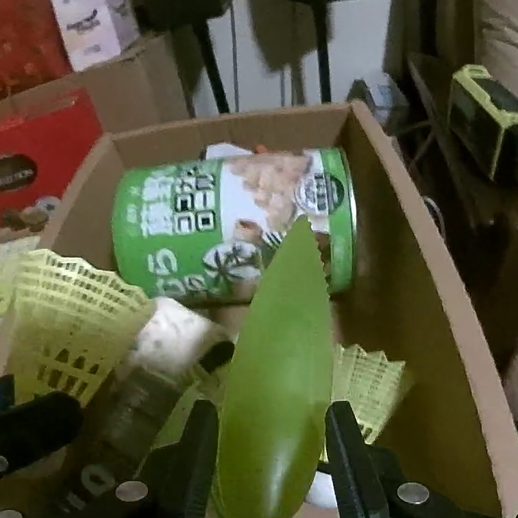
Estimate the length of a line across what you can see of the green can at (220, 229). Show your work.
Actual size ≈ 14.4 cm
Endpoints: (113, 241), (355, 215)
Size in the image = sqrt((355 - 113)^2 + (241 - 215)^2) = 243 px
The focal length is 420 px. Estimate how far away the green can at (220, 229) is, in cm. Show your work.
Distance from the camera = focal length * actual size / size in the image = 420 * 14.4 / 243 = 24.9 cm
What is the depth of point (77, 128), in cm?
55.5
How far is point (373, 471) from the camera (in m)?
0.085
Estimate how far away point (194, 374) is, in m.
0.239
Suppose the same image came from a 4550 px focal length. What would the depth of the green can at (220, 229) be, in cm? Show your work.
Distance from the camera = focal length * actual size / size in the image = 4550 * 14.4 / 243 = 269.6 cm
